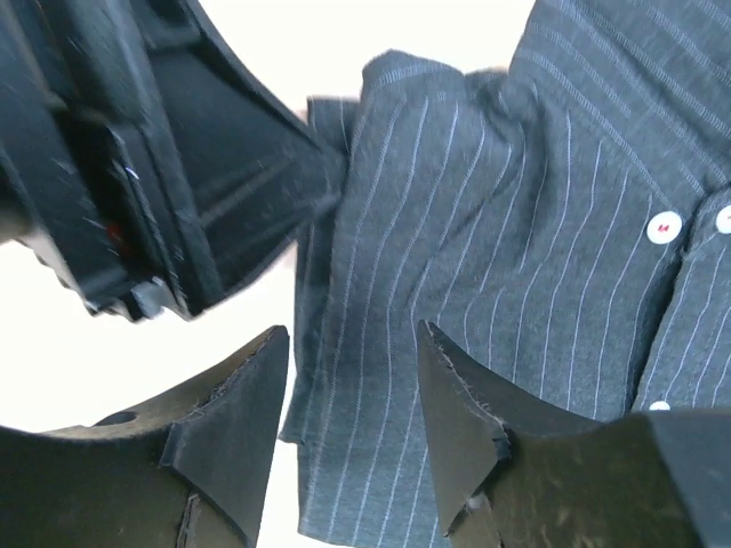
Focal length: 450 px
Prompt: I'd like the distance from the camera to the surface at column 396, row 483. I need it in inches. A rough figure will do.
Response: Maybe 8 inches.

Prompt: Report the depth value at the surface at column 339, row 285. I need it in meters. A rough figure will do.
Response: Close to 0.18 meters.

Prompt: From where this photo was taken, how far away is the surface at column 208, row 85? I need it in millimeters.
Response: I'd say 112 millimeters.

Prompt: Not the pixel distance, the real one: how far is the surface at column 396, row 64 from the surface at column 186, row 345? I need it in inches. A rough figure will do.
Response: Estimated: 6 inches.

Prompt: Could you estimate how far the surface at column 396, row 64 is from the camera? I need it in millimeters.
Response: Maybe 157 millimeters.

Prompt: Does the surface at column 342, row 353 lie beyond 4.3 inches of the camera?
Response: yes

